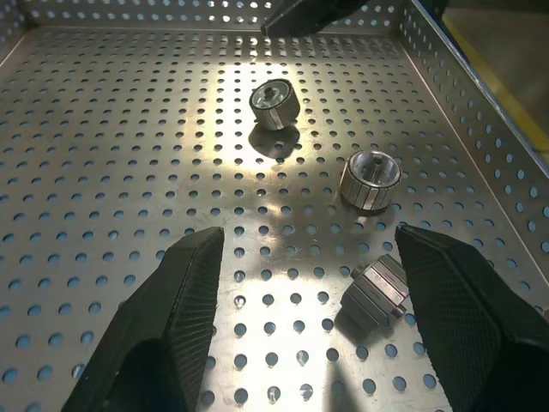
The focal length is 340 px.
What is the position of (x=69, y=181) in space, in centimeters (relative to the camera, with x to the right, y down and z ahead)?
(-13.8, -1.9, 22.4)

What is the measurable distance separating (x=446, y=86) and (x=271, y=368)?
10.87 inches

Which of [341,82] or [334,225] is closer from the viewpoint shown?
[334,225]

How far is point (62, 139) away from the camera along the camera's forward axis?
0.25m

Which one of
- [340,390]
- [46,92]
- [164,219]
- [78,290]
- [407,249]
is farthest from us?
[46,92]

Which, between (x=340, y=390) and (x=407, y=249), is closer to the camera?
(x=407, y=249)

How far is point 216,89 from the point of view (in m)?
0.30

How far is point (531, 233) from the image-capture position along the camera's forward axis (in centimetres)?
20.7

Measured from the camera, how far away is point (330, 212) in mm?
220

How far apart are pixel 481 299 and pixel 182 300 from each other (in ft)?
0.19

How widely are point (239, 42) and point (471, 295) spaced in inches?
13.96

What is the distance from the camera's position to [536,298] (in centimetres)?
18.8

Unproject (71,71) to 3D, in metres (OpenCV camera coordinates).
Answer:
(-0.186, -0.126, 0.306)

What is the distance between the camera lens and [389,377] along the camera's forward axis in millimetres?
159

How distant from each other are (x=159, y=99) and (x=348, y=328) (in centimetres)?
23.2

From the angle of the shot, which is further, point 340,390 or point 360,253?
point 360,253

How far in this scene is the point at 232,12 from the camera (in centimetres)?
35.9

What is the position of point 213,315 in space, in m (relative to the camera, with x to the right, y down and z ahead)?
(-0.016, 0.028, 0.090)

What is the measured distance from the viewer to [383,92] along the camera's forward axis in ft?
1.02

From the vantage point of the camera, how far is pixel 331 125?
27.6 cm

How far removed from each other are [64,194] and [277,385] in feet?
0.58

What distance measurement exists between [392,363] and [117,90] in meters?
0.29

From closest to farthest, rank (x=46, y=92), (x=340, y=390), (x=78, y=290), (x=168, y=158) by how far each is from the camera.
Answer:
(x=340, y=390), (x=78, y=290), (x=168, y=158), (x=46, y=92)
